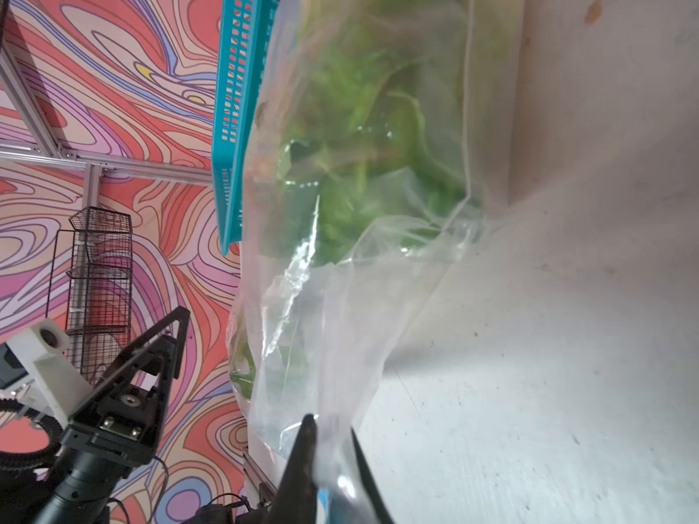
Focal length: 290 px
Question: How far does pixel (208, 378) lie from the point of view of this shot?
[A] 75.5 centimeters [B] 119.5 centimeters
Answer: [A] 75.5 centimeters

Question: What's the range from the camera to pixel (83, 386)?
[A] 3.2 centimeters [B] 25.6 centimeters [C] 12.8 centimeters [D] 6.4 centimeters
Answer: [B] 25.6 centimeters

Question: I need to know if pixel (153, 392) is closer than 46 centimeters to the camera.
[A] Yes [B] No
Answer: [A] Yes

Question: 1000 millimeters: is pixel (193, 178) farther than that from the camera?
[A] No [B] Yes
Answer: [A] No

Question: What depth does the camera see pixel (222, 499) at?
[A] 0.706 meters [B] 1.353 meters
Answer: [A] 0.706 meters

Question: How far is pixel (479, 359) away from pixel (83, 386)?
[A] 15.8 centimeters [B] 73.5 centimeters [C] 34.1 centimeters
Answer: [C] 34.1 centimeters

